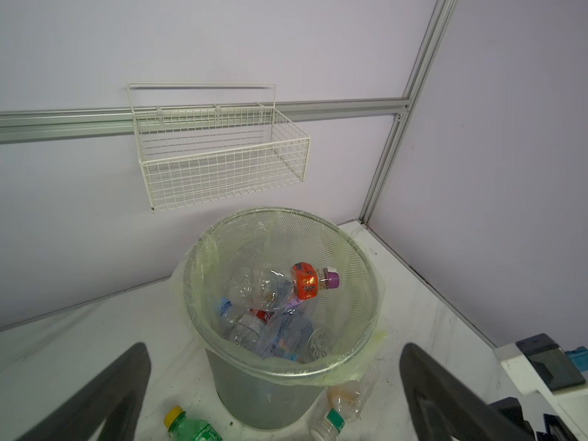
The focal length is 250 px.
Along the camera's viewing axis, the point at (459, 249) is 72 cm out.
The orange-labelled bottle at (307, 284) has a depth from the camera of 40 cm.
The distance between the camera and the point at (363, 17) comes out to 53 cm.
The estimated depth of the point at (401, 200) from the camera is 84 cm.
